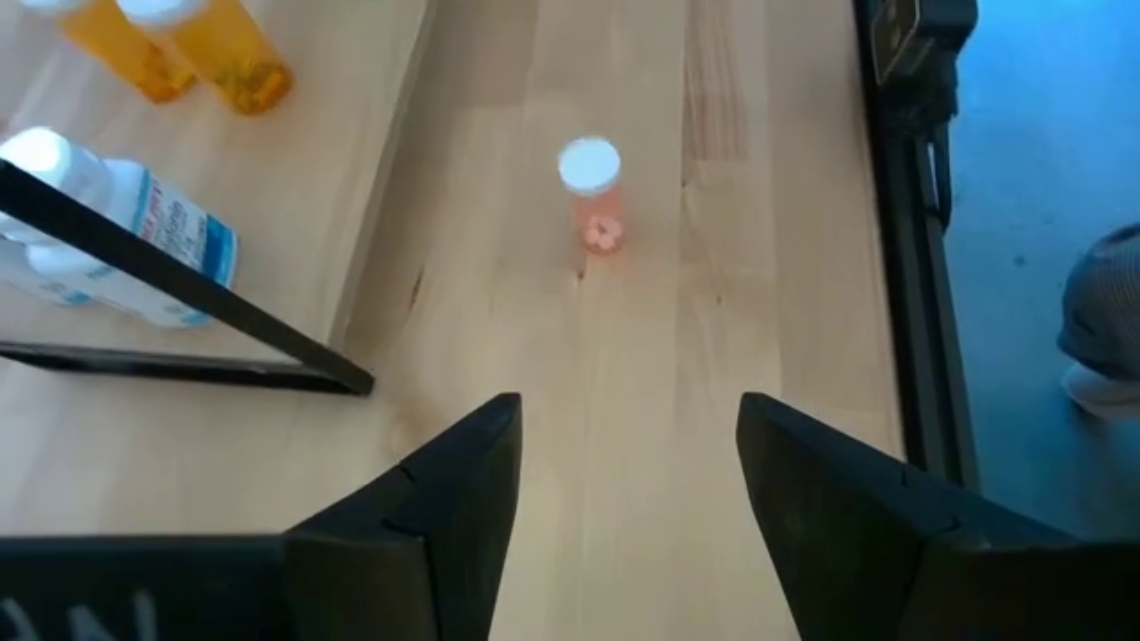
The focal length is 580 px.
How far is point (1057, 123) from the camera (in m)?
1.18
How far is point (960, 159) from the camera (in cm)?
118.4
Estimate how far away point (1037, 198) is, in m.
1.13
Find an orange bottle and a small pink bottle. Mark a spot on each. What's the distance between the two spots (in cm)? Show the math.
Orange bottle: pixel (203, 29), depth ≈ 26.3 cm
Small pink bottle: pixel (588, 159), depth ≈ 24.8 cm
Difference in the image plane ≈ 18.9 cm
Depth difference = 26.3 - 24.8 = 1.5 cm
Straight-line distance = sqrt(difference in the image plane^2 + depth difference^2) = sqrt(18.9^2 + 1.5^2) = 19.0 cm
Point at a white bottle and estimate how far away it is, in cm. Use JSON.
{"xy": [113, 186], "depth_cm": 21.3}
